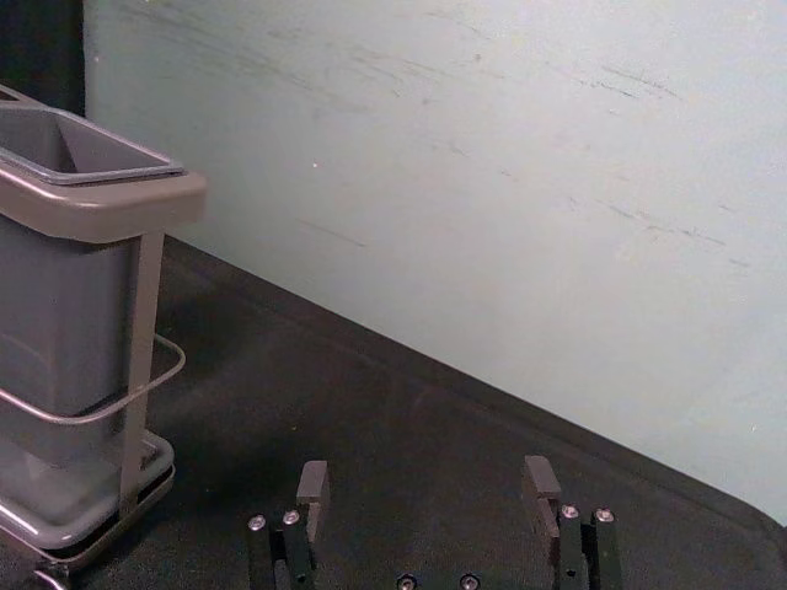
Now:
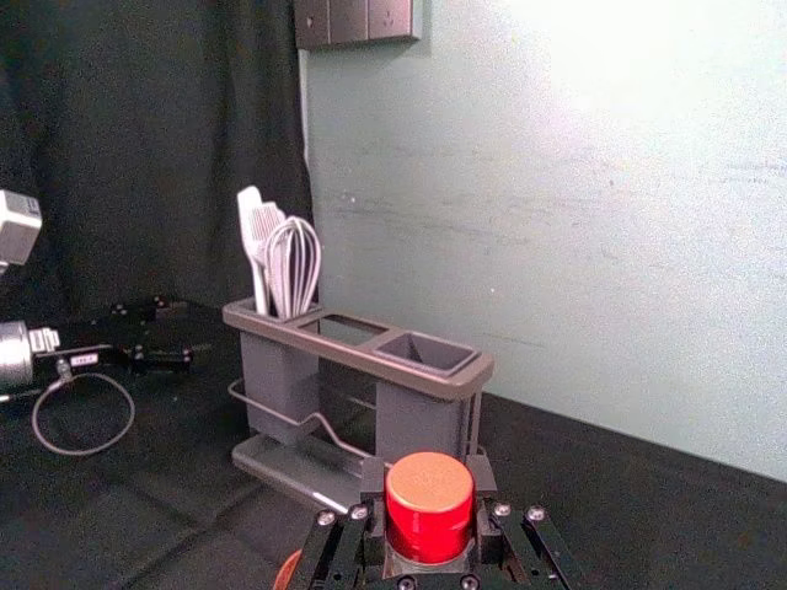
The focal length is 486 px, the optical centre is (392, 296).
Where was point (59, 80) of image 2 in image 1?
out of view
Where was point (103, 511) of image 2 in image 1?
out of view
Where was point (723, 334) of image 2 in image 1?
[549, 263]
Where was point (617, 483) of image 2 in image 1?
[404, 418]
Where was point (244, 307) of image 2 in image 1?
out of view
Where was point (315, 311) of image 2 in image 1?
out of view
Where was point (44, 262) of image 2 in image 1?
out of view
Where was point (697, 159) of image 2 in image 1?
[577, 50]
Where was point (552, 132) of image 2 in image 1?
out of view
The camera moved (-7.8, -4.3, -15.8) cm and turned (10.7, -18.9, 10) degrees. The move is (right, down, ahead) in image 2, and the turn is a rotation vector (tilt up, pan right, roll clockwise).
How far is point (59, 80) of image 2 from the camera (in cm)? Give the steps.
Same point in image 1: out of view, so can't triangulate
Depth ≈ 75.1 cm
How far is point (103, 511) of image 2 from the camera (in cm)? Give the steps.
Same point in image 1: out of view, so can't triangulate
Depth ≈ 40.7 cm
